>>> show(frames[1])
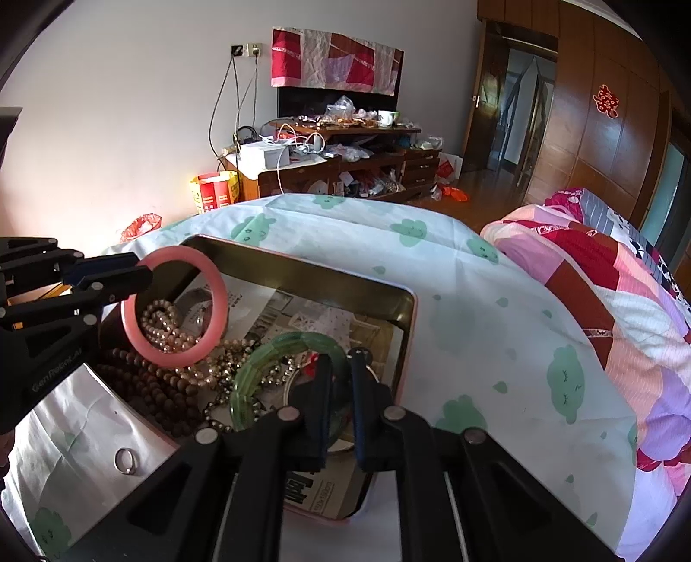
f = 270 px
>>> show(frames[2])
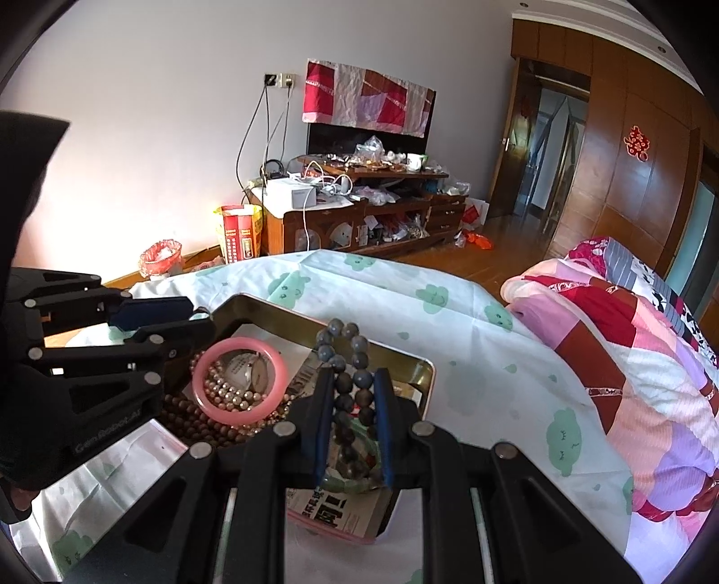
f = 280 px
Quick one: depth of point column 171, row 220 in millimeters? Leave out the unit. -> 1170
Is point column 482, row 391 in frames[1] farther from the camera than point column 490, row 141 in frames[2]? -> Nope
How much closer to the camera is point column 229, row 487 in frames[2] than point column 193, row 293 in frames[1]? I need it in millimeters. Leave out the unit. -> 143
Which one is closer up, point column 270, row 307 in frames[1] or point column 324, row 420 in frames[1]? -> point column 324, row 420 in frames[1]
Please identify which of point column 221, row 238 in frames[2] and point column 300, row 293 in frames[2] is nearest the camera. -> point column 300, row 293 in frames[2]
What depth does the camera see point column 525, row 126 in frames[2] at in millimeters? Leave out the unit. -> 2242
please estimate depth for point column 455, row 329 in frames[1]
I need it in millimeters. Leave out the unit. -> 203
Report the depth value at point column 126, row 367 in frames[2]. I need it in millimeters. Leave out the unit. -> 82
